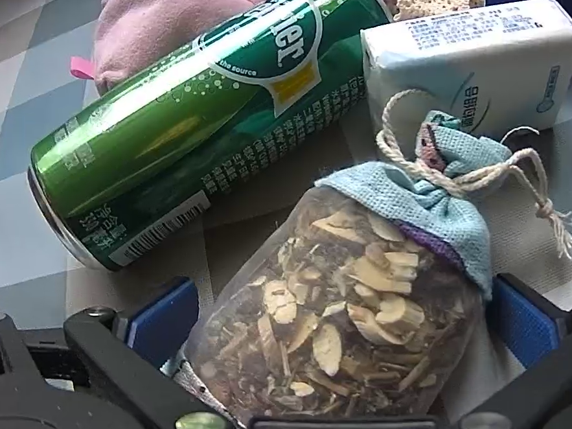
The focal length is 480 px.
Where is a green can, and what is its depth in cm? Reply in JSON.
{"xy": [205, 118], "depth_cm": 14.8}
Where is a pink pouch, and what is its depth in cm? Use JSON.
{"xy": [154, 19], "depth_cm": 18.1}
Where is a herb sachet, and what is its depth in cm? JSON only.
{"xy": [341, 317], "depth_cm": 11.1}
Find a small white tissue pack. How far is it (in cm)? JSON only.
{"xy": [472, 59], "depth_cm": 14.4}
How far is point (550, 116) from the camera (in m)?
0.174
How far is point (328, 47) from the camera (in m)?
0.163
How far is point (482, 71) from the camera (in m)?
0.147
